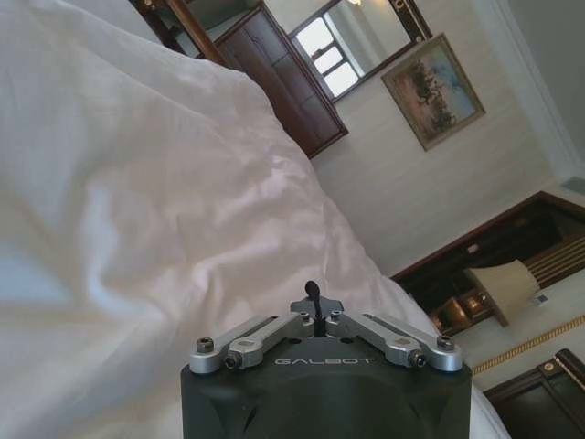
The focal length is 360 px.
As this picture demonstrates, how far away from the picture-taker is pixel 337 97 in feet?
10.49

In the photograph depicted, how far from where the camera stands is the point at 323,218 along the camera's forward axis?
941mm

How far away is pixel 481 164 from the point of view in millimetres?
3380

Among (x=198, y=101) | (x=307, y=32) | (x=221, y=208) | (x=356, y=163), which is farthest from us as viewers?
(x=356, y=163)

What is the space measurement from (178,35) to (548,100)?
324.4 cm

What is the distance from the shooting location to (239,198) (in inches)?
19.74

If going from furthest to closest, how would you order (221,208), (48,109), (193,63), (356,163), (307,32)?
(356,163), (307,32), (193,63), (221,208), (48,109)

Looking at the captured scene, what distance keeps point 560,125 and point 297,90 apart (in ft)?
7.85

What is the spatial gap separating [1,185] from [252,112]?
0.91 metres

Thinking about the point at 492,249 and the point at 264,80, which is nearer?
the point at 264,80

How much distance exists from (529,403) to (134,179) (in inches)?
91.49

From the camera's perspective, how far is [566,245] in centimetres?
264.9

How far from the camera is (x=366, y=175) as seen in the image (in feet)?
11.35

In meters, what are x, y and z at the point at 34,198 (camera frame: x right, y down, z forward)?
(-0.143, -0.014, 0.196)

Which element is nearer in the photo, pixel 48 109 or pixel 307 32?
pixel 48 109

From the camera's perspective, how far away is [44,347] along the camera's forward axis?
0.17 m

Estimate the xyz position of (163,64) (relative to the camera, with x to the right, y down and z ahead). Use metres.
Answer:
(-0.174, -0.213, 0.475)

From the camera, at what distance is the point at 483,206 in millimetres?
3512

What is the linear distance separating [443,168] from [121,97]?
349.1 centimetres

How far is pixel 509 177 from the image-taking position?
341.3 cm

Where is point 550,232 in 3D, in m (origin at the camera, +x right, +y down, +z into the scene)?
(2.392, 0.071, 3.336)

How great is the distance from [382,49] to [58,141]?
3.31 m

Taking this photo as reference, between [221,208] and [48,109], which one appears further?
[221,208]
